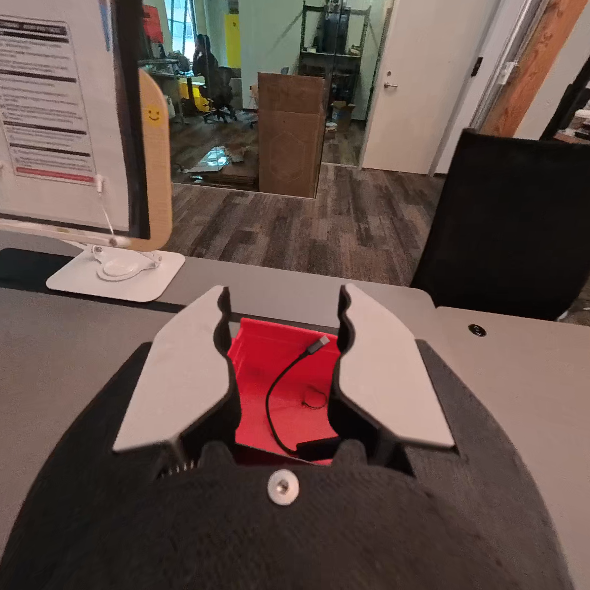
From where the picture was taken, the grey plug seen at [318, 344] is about three hundred thirty-seven millimetres away.
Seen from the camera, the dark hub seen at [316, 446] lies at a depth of three hundred nineteen millimetres.
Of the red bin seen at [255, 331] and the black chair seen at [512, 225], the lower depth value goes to the red bin.
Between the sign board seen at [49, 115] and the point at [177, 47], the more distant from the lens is the point at [177, 47].
